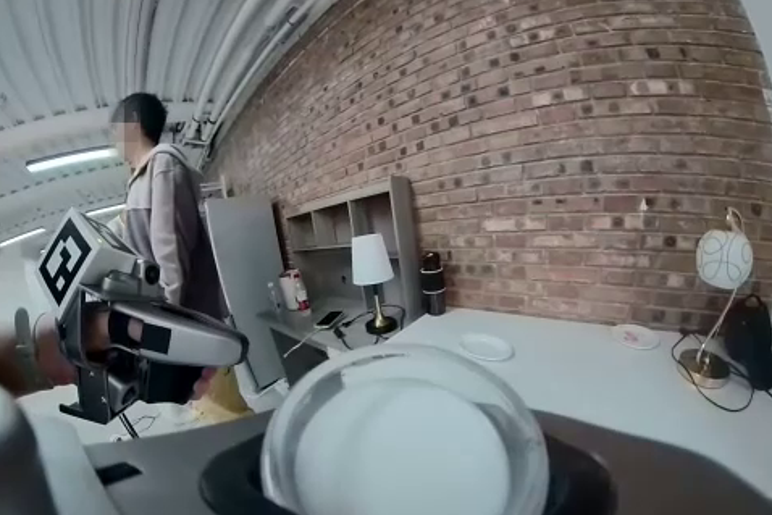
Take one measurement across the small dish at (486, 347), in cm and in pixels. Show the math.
Physical size ≈ 15.7 cm
Edges: (459, 347), (511, 347)
Size in the image = 511 − 459 = 52 px
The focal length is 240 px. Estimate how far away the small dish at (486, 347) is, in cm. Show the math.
Distance from the camera = focal length × physical size ÷ size in the image = 240 × 15.7 ÷ 52 = 72.5 cm
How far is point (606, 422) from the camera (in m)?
0.37
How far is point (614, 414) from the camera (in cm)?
37.6
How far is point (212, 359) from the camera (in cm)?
15.6
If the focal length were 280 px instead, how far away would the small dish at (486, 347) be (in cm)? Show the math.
Distance from the camera = focal length × physical size ÷ size in the image = 280 × 15.7 ÷ 52 = 84.5 cm
